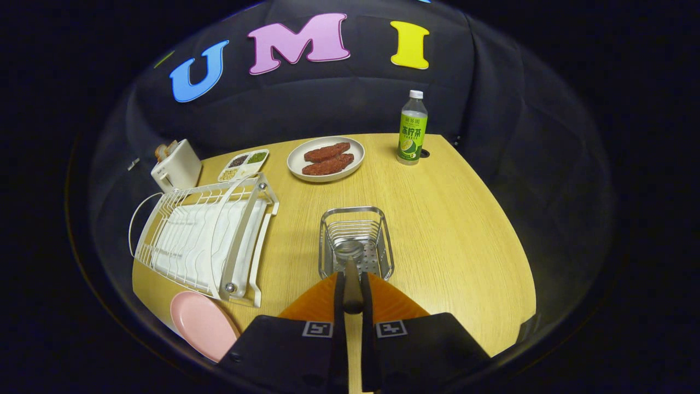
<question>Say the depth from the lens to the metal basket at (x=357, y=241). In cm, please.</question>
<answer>26.2 centimeters</answer>
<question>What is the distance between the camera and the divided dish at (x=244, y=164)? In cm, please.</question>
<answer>46.0 centimeters</answer>
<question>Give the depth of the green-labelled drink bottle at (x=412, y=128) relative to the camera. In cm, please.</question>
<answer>35.6 centimeters</answer>
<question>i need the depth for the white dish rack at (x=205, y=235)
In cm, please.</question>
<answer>28.1 centimeters</answer>
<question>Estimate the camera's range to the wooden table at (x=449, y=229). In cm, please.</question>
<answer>29.5 centimeters</answer>
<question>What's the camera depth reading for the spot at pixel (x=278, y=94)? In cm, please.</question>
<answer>47.5 centimeters</answer>
